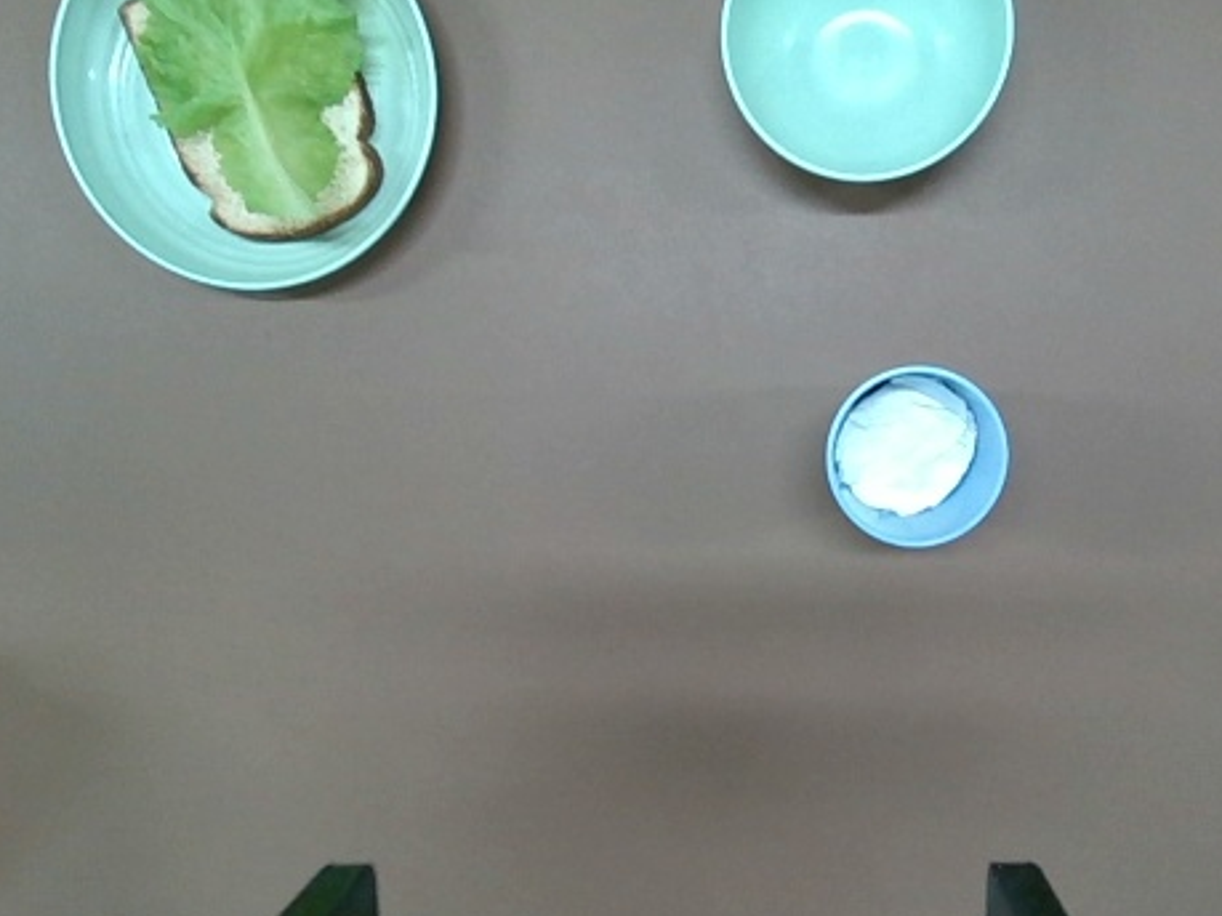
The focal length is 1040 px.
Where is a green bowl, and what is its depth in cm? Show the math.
Pixel: (869, 11)
Edge pixels: (722, 29), (1013, 29)
Apparent span = 1013 - 722 = 291 px
Actual span ≈ 13.9 cm
Distance from the camera = focal length * actual span / apparent span = 1040 * 13.9 / 291 = 49.7 cm
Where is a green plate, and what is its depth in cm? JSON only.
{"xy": [123, 163], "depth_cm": 53.9}
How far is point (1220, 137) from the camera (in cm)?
52.6
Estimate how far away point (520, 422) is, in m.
0.560
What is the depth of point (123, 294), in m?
0.560
